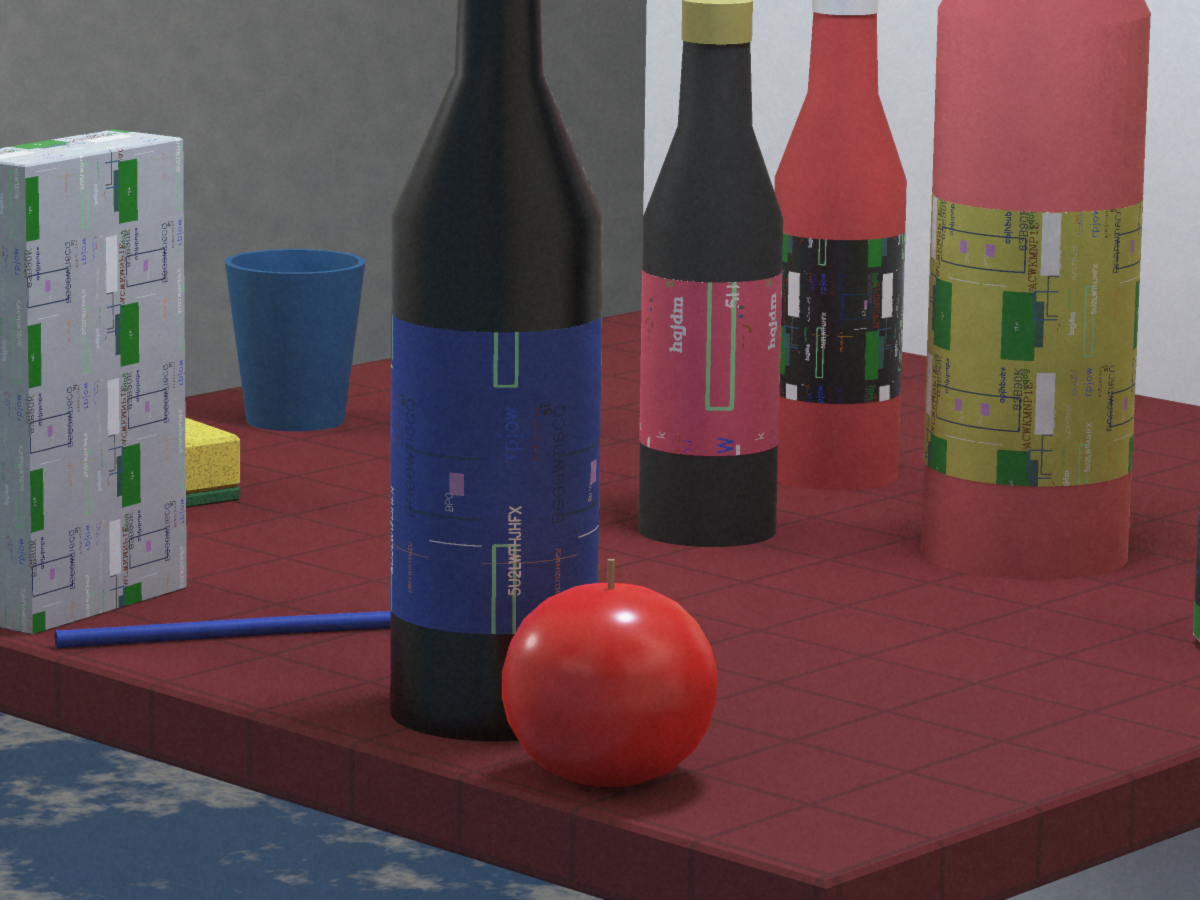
> So how far away from us is the box seen at x=91, y=377 in this picture?
1. 336 cm 2. 1368 cm 3. 678 cm 4. 167 cm
4
> Of the two, the spot at pixel x=773, y=720 and the cup seen at x=295, y=334, which one is farther back?
1. the spot at pixel x=773, y=720 2. the cup seen at x=295, y=334
2
> Tell me how far into the scene the spot at pixel x=674, y=262 sits, measured from the camera.
1. 179 cm 2. 282 cm
1
